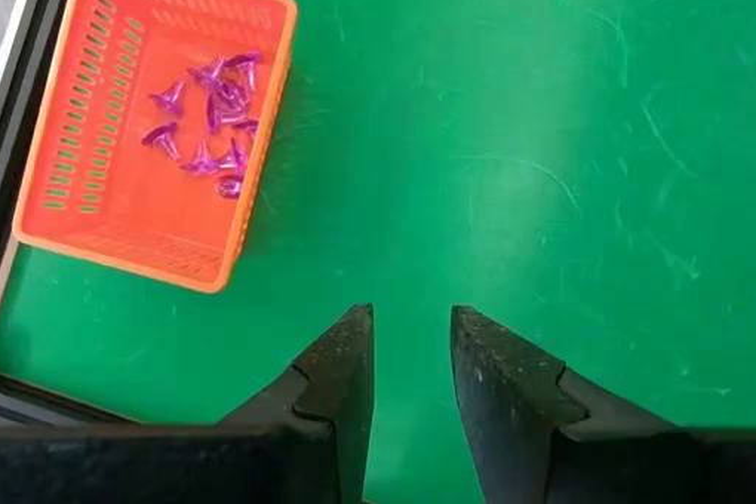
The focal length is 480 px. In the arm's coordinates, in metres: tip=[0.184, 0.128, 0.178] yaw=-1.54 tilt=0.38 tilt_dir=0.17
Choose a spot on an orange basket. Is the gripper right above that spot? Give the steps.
Orange basket: at (114, 208)
Where the gripper would land: (404, 281)
Error right in the image ≈ -0.176 m
Error up in the image ≈ 0.044 m
Image right, in the arm's axes = (cos(yaw), sin(yaw)) = (cos(-1.54), sin(-1.54)) = (0.031, -1.000)
Image up, in the arm's axes = (-sin(yaw), cos(yaw)) = (1.000, 0.031)
Move = error right × image right + error up × image up = -0.176 × (0.031, -1.000) + 0.044 × (1.000, 0.031) = (0.039, 0.177) m
Target = tip + move = (0.184, 0.128) + (0.039, 0.177) = (0.223, 0.305) m
Distance to move = √(0.039² + 0.177²) = 0.181 m
Lined up (within 0.02 m)? 0.181 ≥ 0.02, so no
